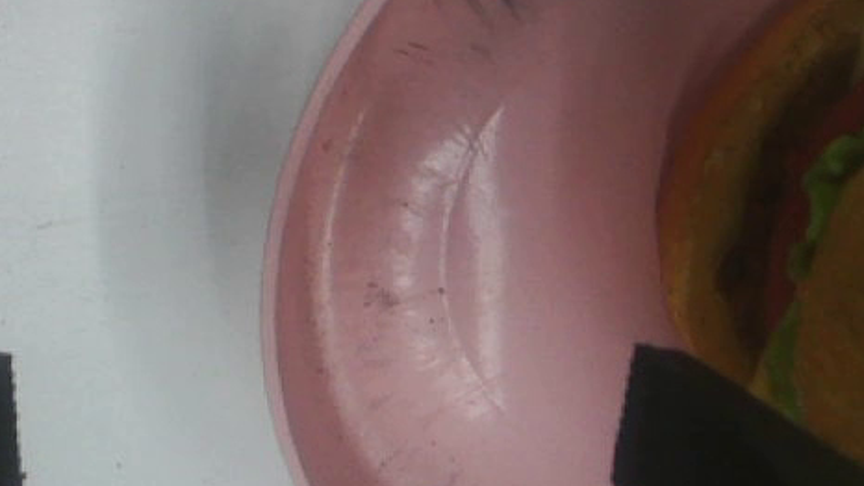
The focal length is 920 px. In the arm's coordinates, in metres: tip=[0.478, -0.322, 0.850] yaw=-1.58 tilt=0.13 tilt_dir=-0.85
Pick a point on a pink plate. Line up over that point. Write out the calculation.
Pink plate: pixel (460, 264)
Spot straight below the gripper: (275, 210)
Gap right in the image ~ 0.044 m
Gap up in the image ~ -0.017 m
Image right, in the arm's axes = (cos(yaw), sin(yaw)) = (cos(-1.58), sin(-1.58)) = (-0.009, -1.000)
Image up, in the arm's axes = (-sin(yaw), cos(yaw)) = (1.000, -0.009)
Move = gap right * image right + gap up * image up = 0.044 * (-0.009, -1.000) + (-0.017) * (1.000, -0.009) = (-0.017, -0.044) m
New position = tip + move = (0.478, -0.322) + (-0.017, -0.044) = (0.461, -0.366) m
Length of the move = sqrt((-0.017)**2 + (-0.044)**2) = 0.047 m
Lined up already (within 0.02 m)? 0.047 >= 0.02, so no
